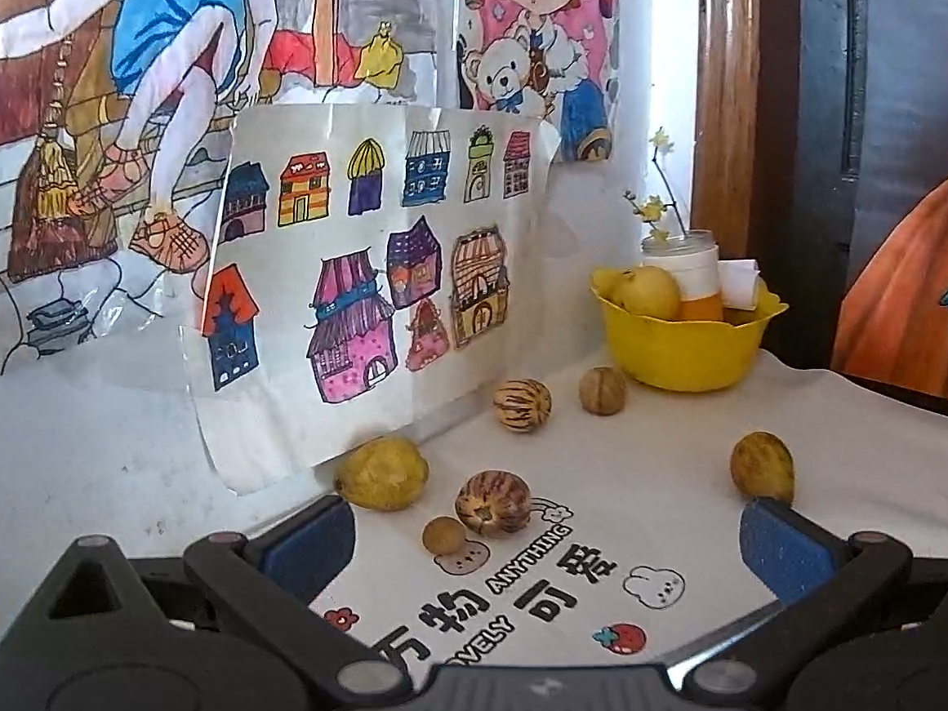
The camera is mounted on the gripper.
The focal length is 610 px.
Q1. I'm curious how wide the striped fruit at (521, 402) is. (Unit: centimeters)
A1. 5.2cm, roughly.

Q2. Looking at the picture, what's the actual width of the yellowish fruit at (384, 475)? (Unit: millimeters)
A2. 69mm, roughly.

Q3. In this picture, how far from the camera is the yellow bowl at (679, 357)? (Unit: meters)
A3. 0.597m.

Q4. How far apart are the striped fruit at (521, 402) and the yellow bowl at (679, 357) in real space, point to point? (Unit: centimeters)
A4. Close to 16.9cm.

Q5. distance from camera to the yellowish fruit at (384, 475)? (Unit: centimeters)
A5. It's 42.6cm away.

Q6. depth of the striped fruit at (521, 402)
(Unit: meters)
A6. 0.545m or so.

